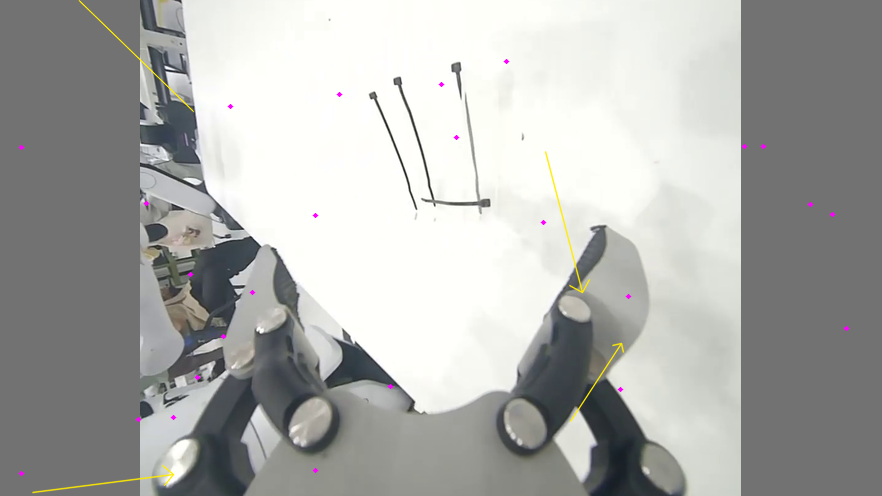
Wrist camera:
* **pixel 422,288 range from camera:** 27.6 cm
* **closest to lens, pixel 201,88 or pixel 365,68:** pixel 365,68
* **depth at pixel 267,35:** 34.6 cm
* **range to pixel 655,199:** 13.8 cm
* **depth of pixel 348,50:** 25.7 cm
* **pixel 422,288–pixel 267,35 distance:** 39.2 cm
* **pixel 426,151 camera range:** 22.7 cm
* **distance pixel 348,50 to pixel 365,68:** 3.3 cm
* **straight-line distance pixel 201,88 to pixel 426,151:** 65.6 cm
